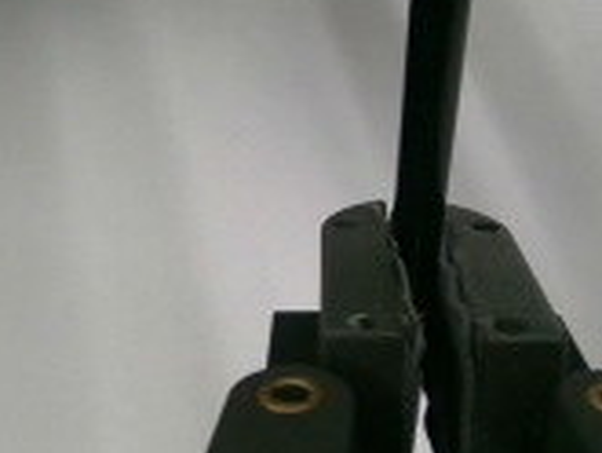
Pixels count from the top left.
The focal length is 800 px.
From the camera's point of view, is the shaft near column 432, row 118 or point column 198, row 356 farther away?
Point column 198, row 356
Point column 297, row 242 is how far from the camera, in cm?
20.9 centimeters
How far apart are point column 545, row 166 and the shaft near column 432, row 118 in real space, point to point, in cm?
12.7 centimeters
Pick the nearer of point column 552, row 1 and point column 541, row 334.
Point column 541, row 334
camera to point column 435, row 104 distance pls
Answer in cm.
8.7 centimeters
